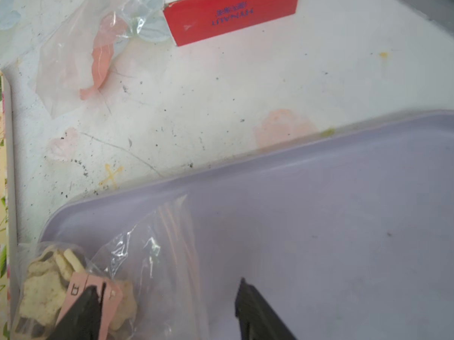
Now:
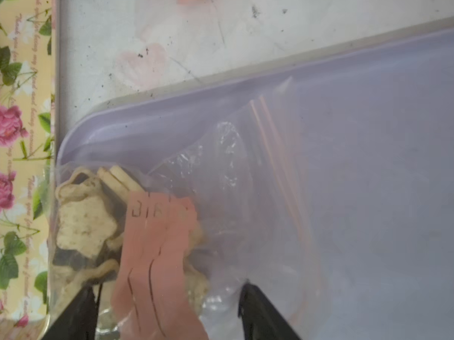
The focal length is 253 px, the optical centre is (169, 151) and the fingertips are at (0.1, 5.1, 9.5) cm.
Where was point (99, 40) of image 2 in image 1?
[36, 138]
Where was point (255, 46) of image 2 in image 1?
[129, 107]
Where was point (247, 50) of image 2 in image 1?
[125, 112]
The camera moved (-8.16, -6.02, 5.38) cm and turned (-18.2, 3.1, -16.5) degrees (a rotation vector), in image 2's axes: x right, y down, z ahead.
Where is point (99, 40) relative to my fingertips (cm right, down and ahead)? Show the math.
In image 1: (36, 138)
Lens distortion: small
Corrected for the turn = (36, 138) rotated by (18.2, -3.1, 16.5) degrees = (27, 6)
Parallax in x = 27 - 99 = -72 px
Pixels from centre = 27 - 169 = -142 px
Depth = (focal length × move right - pixels from centre × move ahead) / parallax = (253 × (-8.16) - (-142) × 5.38) / (-72) = (-2064.48 - (-763.96)) / (-72) = -1300.52 / (-72) = 18.1 cm
Right of the camera ≈ -5.0 cm
Down from the camera ≈ -7.4 cm
From the fingertips = (right, down, depth) - fingertips = (-5.0, -7.4, 18.1) - (0.1, 5.1, 9.5) = (-5.1, -12.5, 8.6) cm
Between the fingers? no
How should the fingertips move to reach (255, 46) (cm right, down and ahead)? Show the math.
In image 1: (129, 107)
Lens distortion: small
Corrected for the turn = (129, 107) rotated by (18.2, -3.1, 16.5) degrees = (138, 3)
Parallax in x = 138 - 255 = -117 px
Pixels from centre = 138 - 169 = -31 px
Depth = (focal length × move right - pixels from centre × move ahead) / parallax = (253 × (-8.16) - (-31) × 5.38) / (-117) = (-2064.48 - (-166.78)) / (-117) = -1897.7 / (-117) = 16.2 cm
Right of the camera ≈ 5.5 cm
Down from the camera ≈ -6.3 cm
From the fingertips = (right, down, depth) - fingertips = (5.5, -6.3, 16.2) - (0.1, 5.1, 9.5) = (5.4, -11.4, 6.7) cm
Between the fingers? no
